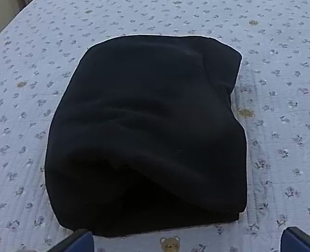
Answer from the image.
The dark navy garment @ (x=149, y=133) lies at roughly 36.8 cm from the camera.
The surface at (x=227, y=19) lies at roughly 73.1 cm from the camera.
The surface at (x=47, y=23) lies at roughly 83.0 cm from the camera.
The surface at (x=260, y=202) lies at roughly 38.1 cm from the camera.
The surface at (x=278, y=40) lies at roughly 64.3 cm from the camera.
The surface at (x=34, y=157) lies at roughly 48.1 cm from the camera.
